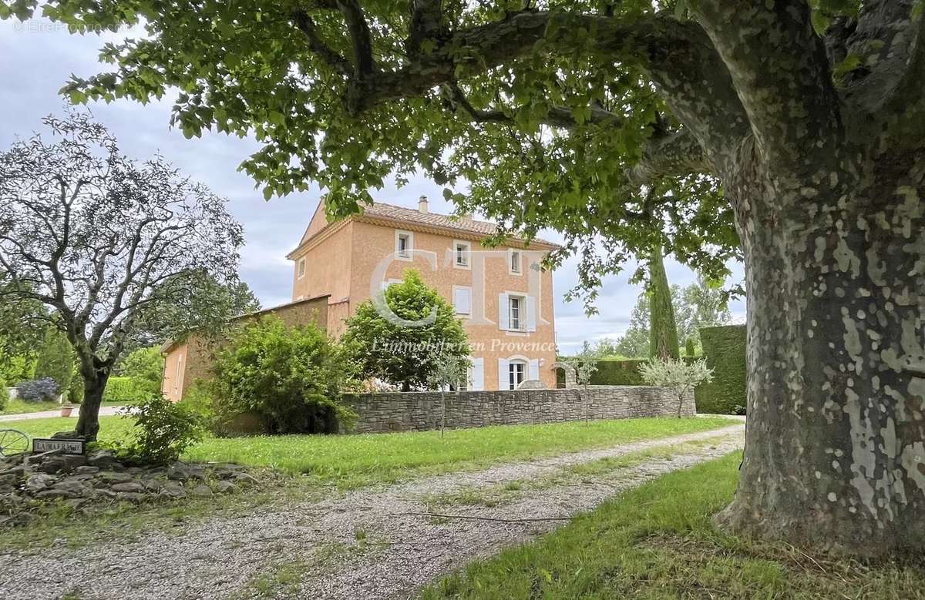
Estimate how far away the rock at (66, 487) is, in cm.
485.5
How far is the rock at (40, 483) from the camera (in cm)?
485.4
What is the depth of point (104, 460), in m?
5.50
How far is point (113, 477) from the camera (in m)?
5.18
